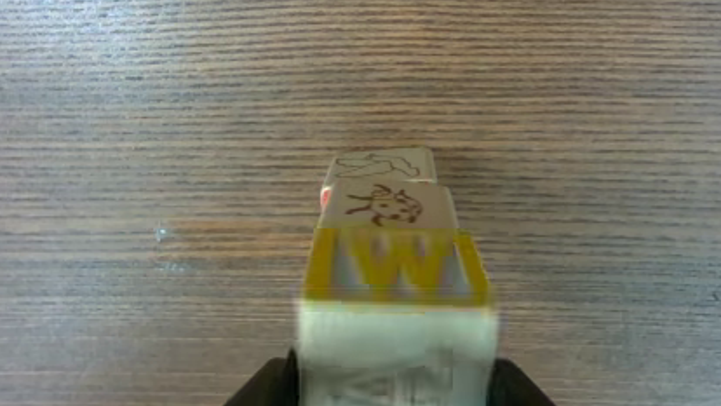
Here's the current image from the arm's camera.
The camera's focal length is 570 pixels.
Taking depth into account, the spot at pixel [225, 94] and the spot at pixel [603, 216] are five inches apart.
The distance between the lens and the spot at pixel [603, 216] is seven inches.
Depth comparison of the spot at pixel [225, 94] and the spot at pixel [436, 293]: the farther is the spot at pixel [225, 94].
The depth of the spot at pixel [591, 276] is seven inches.
The z-distance from the camera to the spot at pixel [613, 63] is six inches.
From the spot at pixel [436, 293] to the spot at pixel [591, 276] it is four inches.
The distance between the lens and the spot at pixel [706, 229] is seven inches.
